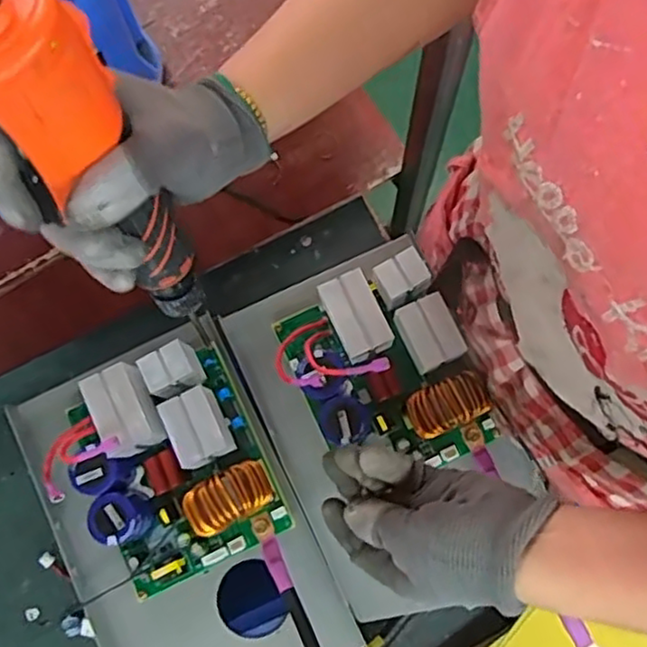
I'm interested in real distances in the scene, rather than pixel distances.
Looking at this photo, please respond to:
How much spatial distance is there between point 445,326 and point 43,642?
1.408ft

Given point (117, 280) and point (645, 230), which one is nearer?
point (645, 230)

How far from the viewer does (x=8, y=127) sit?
0.252 metres

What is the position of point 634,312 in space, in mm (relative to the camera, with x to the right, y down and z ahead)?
(102, -4, 220)

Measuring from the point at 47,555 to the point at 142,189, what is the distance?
0.418 meters

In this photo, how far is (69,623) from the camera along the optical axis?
1.850 ft

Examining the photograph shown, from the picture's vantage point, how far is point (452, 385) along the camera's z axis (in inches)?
18.07

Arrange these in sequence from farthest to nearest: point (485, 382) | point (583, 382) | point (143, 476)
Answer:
point (143, 476) → point (485, 382) → point (583, 382)

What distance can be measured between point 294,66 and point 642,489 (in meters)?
0.303

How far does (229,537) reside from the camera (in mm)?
483

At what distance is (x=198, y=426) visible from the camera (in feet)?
1.453

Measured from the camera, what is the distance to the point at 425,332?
457 millimetres

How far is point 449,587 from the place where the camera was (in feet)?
1.138

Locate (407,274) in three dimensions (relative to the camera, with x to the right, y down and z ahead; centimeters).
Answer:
(5.8, -3.3, 45.9)

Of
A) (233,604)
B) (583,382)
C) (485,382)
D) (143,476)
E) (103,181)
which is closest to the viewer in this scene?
(103,181)

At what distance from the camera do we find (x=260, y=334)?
535 mm

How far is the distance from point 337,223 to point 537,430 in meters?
0.292

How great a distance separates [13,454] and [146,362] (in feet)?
0.767

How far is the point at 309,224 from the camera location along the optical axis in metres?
0.641

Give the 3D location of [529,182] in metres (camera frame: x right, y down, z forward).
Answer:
(0.076, -0.052, 0.248)

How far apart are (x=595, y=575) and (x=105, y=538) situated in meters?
0.309

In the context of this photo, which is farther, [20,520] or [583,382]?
[20,520]
